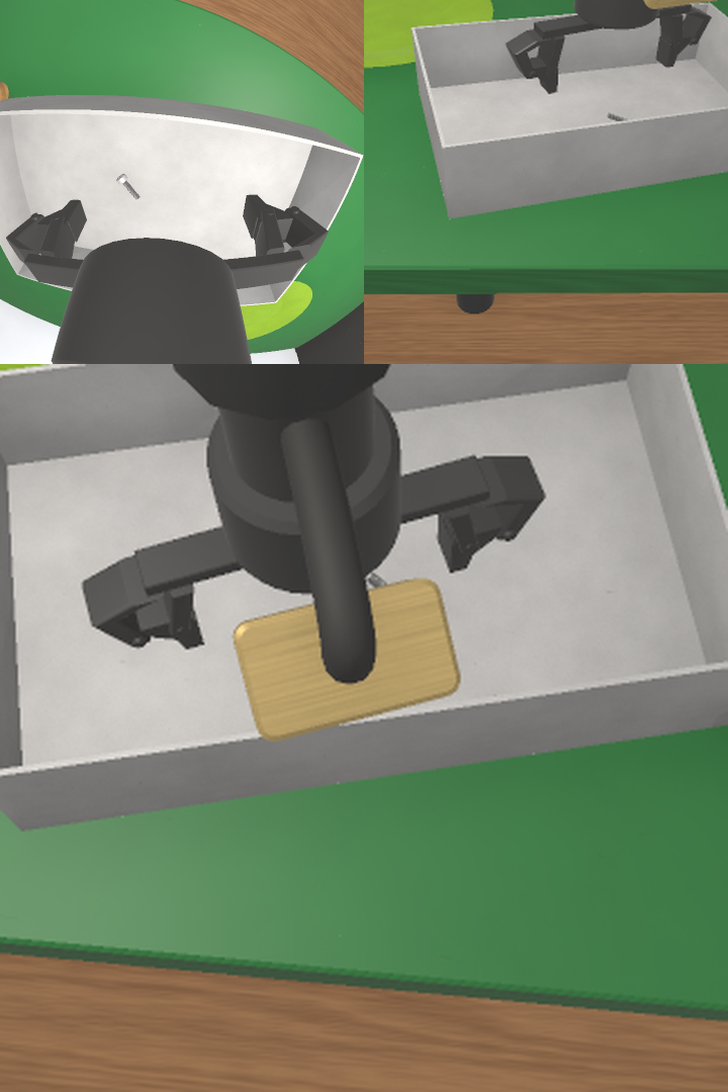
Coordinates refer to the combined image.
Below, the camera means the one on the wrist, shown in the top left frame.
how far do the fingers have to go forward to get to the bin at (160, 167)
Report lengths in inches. 2.8 inches
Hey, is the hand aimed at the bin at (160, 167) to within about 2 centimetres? yes
